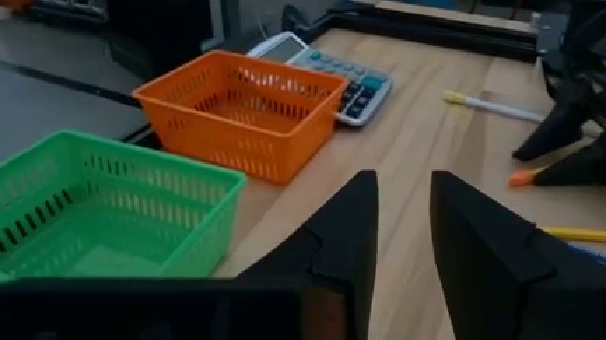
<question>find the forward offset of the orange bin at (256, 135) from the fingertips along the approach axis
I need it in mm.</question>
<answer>217 mm</answer>
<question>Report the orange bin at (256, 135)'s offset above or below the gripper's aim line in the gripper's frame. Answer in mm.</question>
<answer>73 mm down</answer>
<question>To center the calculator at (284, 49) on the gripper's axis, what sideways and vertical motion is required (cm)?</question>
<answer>10.9 cm to the left, 4.9 cm down</answer>
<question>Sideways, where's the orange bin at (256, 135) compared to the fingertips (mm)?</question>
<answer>95 mm to the left</answer>
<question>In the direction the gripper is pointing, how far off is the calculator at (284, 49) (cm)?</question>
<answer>41.7 cm</answer>
